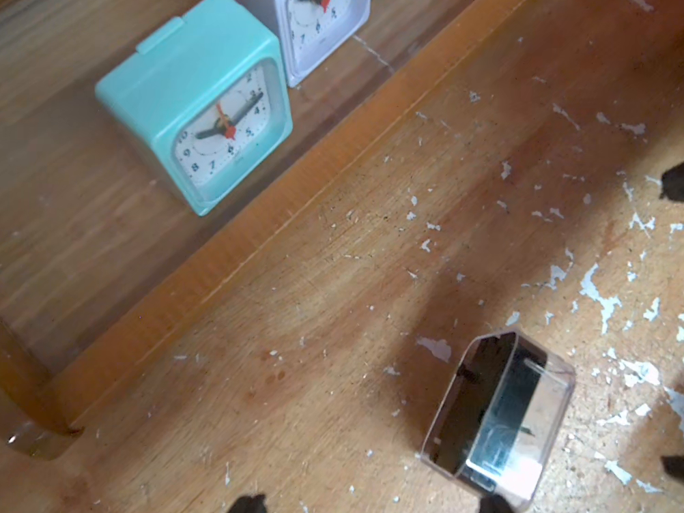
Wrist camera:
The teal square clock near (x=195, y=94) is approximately 6.1 centimeters in width.
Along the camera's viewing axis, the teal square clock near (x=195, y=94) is 15.7 centimeters out.
